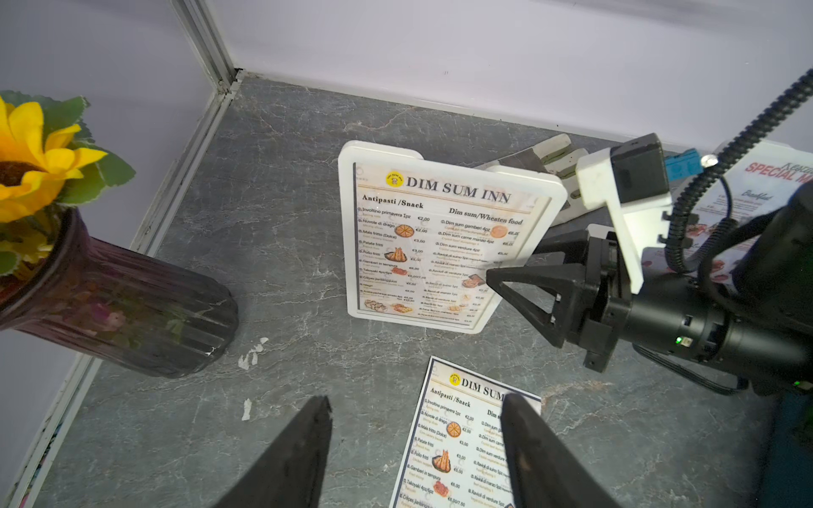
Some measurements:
In a right-to-left scan of the image, is the vase met before or after the midpoint?
after
Hooking the vase and towing it leftward across the picture would take it which way, away from the centre or toward the centre?
away from the centre
